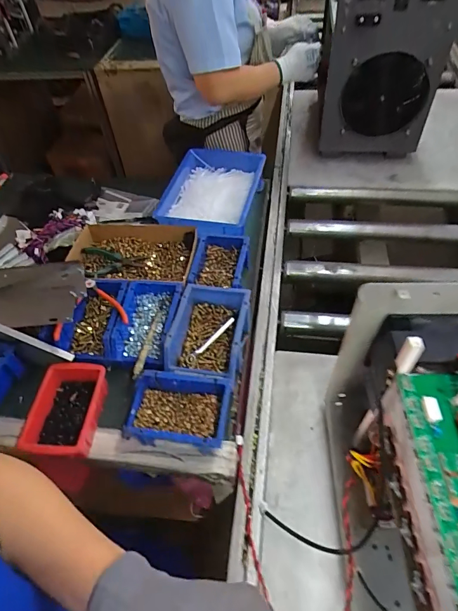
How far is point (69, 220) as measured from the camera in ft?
2.961

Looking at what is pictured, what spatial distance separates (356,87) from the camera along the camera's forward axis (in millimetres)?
914

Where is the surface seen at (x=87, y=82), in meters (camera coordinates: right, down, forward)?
(-0.722, -1.133, 1.963)

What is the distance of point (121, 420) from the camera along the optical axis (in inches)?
24.91

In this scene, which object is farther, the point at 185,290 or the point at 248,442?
the point at 185,290

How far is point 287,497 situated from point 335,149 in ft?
2.889

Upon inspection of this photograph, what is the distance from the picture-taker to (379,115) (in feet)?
3.173

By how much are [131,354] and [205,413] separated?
186 millimetres

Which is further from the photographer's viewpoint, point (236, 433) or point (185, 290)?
point (185, 290)

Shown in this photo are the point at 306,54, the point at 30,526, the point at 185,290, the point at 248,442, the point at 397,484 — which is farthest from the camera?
the point at 306,54

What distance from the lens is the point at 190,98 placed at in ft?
3.492

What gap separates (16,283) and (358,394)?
2.097ft

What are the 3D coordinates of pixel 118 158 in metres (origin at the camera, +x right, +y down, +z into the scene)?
(-0.616, -0.817, 2.144)

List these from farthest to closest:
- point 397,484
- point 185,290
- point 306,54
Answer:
1. point 306,54
2. point 185,290
3. point 397,484

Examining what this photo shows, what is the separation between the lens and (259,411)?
666 millimetres

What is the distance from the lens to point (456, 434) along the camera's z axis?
14.51 inches

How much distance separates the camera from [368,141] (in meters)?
1.029

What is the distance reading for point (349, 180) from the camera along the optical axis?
3.484ft

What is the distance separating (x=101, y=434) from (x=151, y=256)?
0.406 metres

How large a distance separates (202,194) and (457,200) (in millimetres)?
694

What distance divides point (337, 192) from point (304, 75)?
1.011 feet

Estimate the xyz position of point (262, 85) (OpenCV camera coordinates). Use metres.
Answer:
(0.088, -0.572, 1.002)

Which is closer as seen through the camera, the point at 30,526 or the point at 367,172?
the point at 30,526
